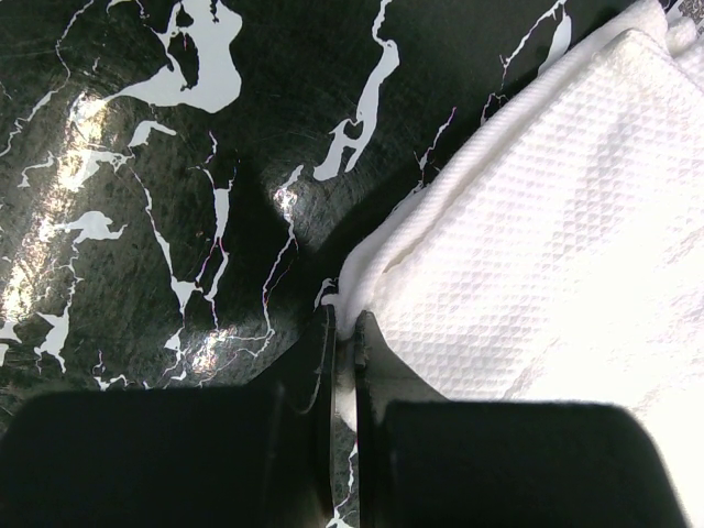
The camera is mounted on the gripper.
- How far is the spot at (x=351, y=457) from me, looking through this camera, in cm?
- The camera sees the spot at (x=351, y=457) at a depth of 19.7 centimetres.
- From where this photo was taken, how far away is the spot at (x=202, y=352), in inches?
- Looking through the camera, the spot at (x=202, y=352) is about 6.2 inches away.
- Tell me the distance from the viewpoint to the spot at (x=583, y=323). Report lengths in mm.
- The distance from the camera to the spot at (x=583, y=323) is 177 millimetres.
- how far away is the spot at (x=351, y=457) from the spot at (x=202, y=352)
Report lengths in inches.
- The distance separating the spot at (x=202, y=352) and the spot at (x=351, y=457) is roughly 3.4 inches.
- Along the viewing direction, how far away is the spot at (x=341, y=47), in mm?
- From the viewpoint of this photo, the spot at (x=341, y=47) is 139 millimetres away.
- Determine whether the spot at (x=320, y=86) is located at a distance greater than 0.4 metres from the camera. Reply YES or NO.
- NO.
